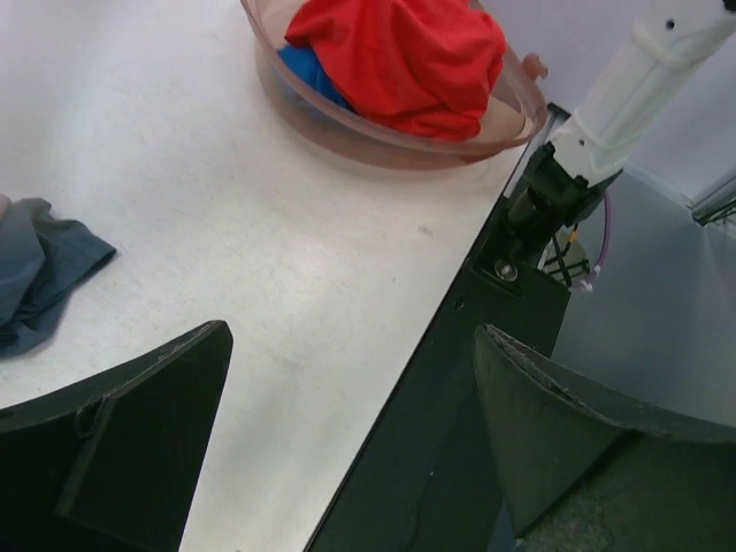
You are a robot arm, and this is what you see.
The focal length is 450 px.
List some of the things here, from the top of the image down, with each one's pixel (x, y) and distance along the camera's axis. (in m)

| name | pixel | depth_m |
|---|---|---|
| blue cloth | [304, 62] | 0.546 |
| red cloth | [429, 68] | 0.505 |
| clear plastic basket | [516, 109] | 0.597 |
| blue cloth | [43, 258] | 0.369 |

